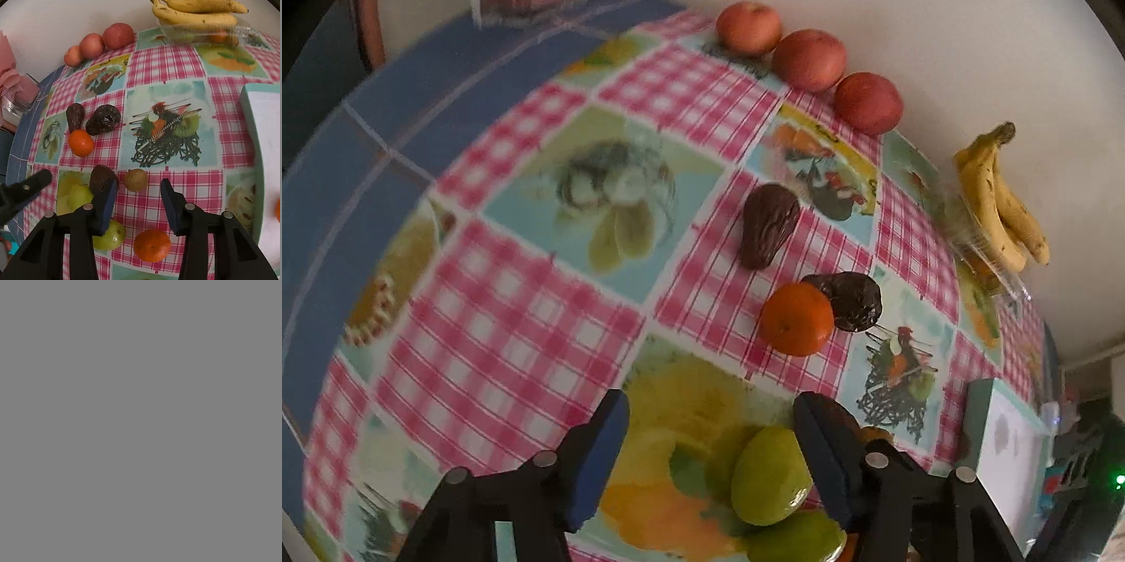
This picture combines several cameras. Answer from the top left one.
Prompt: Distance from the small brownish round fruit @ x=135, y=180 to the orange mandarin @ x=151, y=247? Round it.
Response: ~7 cm.

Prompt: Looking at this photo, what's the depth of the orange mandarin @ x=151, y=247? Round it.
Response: ~9 cm.

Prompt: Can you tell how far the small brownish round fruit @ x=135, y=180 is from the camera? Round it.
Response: ~12 cm.

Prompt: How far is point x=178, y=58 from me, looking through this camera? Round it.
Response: ~18 cm.

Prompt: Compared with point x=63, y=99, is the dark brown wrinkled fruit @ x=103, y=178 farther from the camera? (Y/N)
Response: N.

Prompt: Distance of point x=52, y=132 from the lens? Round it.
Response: ~24 cm.

